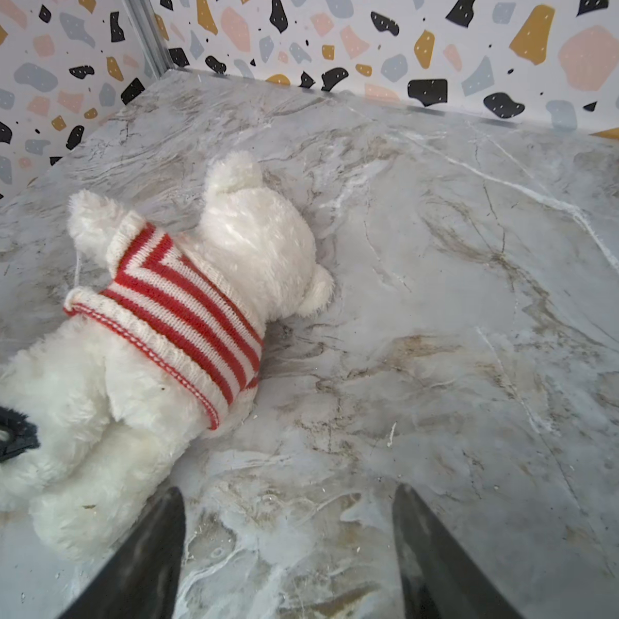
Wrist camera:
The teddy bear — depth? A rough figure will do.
About 21 centimeters from the camera.

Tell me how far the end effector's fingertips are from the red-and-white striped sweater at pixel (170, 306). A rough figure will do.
Estimated at 15 centimeters.

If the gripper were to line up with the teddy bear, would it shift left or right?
Left!

